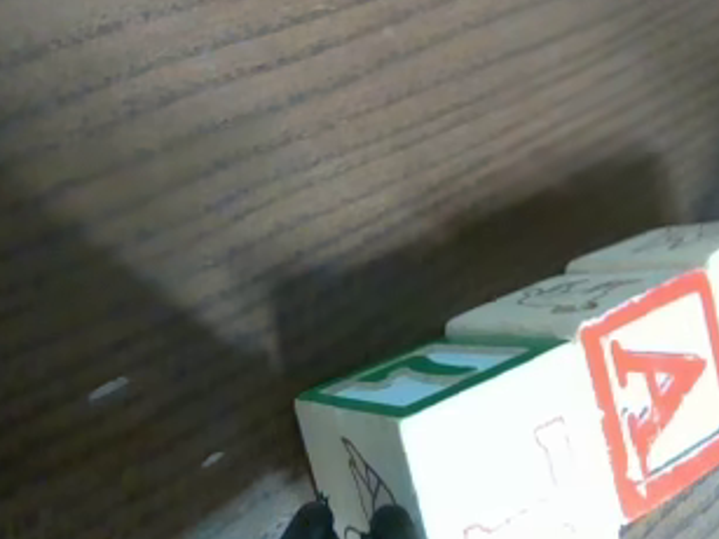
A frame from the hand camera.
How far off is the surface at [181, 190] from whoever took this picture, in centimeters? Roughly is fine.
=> Roughly 11 cm.
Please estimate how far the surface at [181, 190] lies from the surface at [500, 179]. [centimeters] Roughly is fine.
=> Roughly 6 cm.
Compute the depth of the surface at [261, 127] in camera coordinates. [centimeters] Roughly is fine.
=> Roughly 11 cm.
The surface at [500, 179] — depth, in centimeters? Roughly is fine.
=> Roughly 14 cm.
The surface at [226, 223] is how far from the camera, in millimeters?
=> Roughly 109 mm.
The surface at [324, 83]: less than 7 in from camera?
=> Yes.
